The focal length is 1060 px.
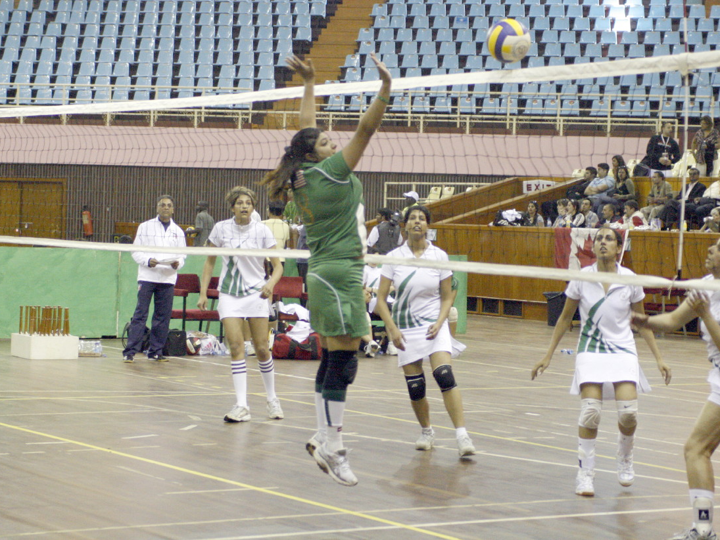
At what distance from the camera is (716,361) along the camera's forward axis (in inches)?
192

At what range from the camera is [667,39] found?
24864 millimetres

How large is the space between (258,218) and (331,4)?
20788 mm

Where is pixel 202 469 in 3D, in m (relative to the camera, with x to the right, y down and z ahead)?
(-0.92, 1.17, 6.29)

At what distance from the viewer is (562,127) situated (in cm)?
2213

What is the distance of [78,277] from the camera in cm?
1424

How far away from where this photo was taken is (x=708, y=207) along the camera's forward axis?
16719mm

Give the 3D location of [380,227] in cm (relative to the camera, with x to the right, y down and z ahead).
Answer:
(30, -61, 1553)

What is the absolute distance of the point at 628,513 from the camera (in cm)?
543

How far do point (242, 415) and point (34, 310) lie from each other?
17.3 ft

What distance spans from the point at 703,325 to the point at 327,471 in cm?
196

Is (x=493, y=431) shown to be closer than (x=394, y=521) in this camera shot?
No

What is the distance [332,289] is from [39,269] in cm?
988

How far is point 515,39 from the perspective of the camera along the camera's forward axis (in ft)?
24.1

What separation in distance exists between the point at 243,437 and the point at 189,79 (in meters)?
20.0

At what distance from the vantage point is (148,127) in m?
23.4

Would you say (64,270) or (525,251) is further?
(525,251)

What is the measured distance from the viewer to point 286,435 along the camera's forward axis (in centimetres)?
759

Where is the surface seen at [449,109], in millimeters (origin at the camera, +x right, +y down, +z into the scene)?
(2043, -3666, 24258)

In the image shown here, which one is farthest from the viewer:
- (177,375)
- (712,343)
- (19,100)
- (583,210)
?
(19,100)

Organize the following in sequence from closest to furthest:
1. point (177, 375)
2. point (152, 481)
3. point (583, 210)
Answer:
point (152, 481) < point (177, 375) < point (583, 210)

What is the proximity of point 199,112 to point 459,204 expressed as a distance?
647 centimetres

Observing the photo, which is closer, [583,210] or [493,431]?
[493,431]
